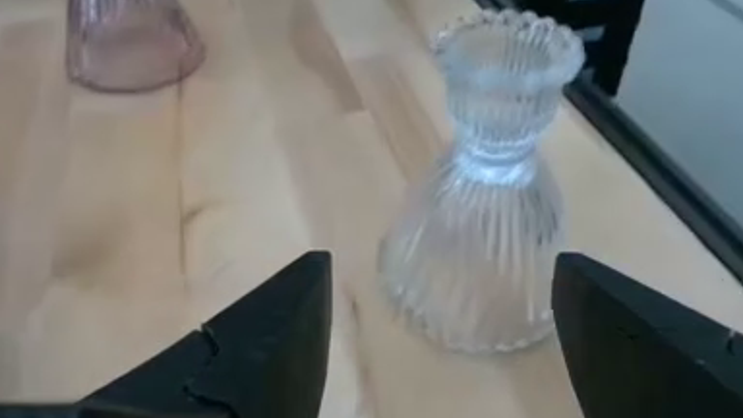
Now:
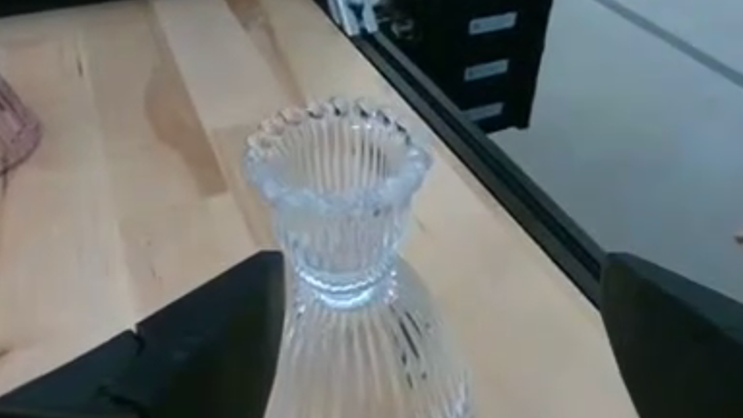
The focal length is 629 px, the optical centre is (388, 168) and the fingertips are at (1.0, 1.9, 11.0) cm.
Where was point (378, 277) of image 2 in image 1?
[522, 156]
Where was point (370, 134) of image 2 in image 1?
[536, 36]
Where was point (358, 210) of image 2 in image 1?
[526, 88]
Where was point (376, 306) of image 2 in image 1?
[516, 184]
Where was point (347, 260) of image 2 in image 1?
[503, 133]
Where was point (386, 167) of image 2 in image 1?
[548, 61]
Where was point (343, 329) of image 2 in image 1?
[487, 198]
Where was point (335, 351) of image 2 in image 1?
[482, 219]
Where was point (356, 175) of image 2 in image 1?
[524, 65]
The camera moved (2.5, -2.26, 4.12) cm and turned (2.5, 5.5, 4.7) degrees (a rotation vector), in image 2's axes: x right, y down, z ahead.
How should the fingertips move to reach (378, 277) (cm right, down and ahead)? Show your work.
Match in image 1: (522, 156)
Lens distortion: small
With the camera's turn undone = (522, 156) rotated by (-2.5, -5.5, -4.7) degrees = (460, 175)
Shift in y = 175 - 277 = -102 px
Pixels from centre = 175 - 168 = 7 px
Depth = (focal length * move down - pixels from centre * move ahead) / shift = (629 * (-2.26) - 7 * 4.12) / (-102) = (-1421.54 - 28.84) / (-102) = -1450.38 / (-102) = 14.2 cm
Right of the camera = (x - centre x) * depth / focal length = (378 - 388) * 14.2 / 629 = -0.2 cm
Down from the camera = (y - centre y) * depth / focal length = (277 - 168) * 14.2 / 629 = 2.5 cm
Offset = (right, down, depth) - fingertips = (-0.2, 2.5, 14.2) - (1.0, 1.9, 11.0) = (-1.2, 0.6, 3.2) cm
If I closed now, would that point be between the fingertips? no
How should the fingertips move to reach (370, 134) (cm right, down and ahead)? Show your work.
Match in image 1: (536, 36)
Lens distortion: small
With the camera's turn undone = (536, 36) rotated by (-2.5, -5.5, -4.7) degrees = (463, 57)
Shift in x = 463 - 370 = 93 px
Pixels from centre = 463 - 388 = 75 px
Depth = (focal length * move right - pixels from centre * move ahead) / shift = (629 * 2.5 - 75 * 4.12) / 93 = (1572.5 - 309) / 93 = 1263.5 / 93 = 13.6 cm
Right of the camera = (x - centre x) * depth / focal length = (370 - 388) * 13.6 / 629 = -0.4 cm
Down from the camera = (y - centre y) * depth / focal length = (134 - 168) * 13.6 / 629 = -0.7 cm
Offset = (right, down, depth) - fingertips = (-0.4, -0.7, 13.6) - (1.0, 1.9, 11.0) = (-1.4, -2.6, 2.6) cm
If I closed now, would that point be between the fingertips? no
